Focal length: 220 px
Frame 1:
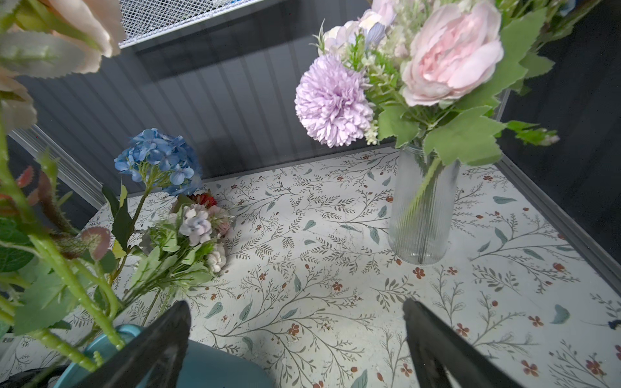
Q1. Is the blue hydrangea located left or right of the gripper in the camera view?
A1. left

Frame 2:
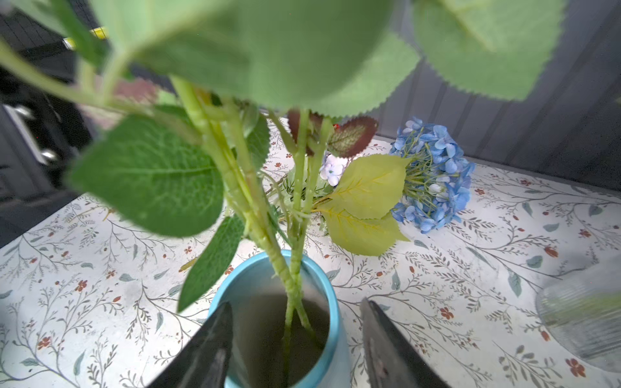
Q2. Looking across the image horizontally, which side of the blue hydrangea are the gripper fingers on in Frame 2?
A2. left

